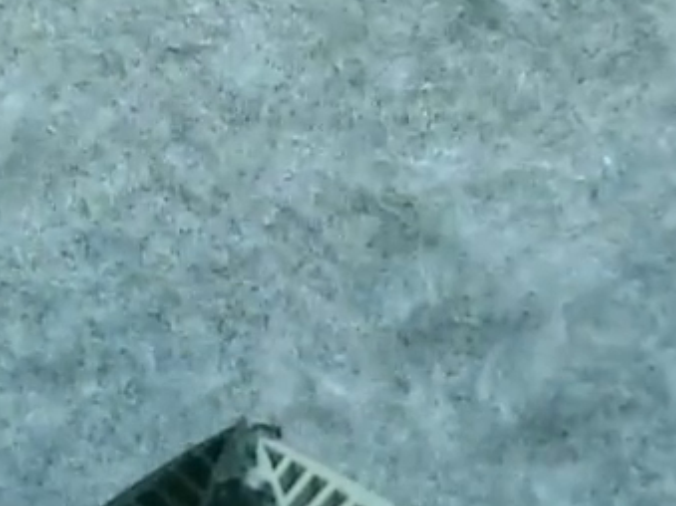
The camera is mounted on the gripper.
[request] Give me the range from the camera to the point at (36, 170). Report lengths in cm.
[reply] 15.3
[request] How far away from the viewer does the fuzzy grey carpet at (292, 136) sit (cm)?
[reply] 15.4
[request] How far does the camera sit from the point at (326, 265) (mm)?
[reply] 148
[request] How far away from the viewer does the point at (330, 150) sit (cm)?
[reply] 15.3
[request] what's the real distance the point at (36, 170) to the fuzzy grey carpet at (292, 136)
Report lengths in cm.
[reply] 4.4
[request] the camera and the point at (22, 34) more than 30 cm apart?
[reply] no
